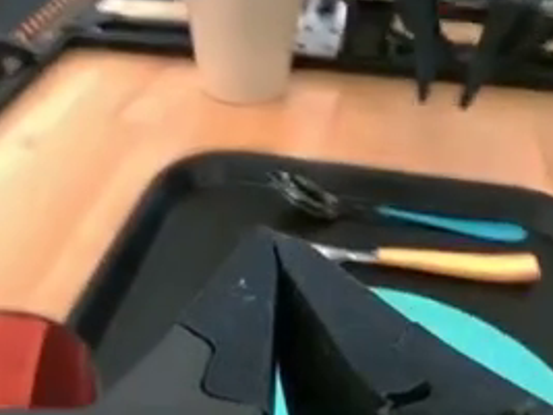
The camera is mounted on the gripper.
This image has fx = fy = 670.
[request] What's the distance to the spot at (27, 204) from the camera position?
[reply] 56.3 cm, roughly.
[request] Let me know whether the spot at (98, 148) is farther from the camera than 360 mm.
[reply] Yes.
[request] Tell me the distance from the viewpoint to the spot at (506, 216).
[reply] Approximately 56.7 cm.
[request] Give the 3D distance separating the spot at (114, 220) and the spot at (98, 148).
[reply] Roughly 11.7 cm.
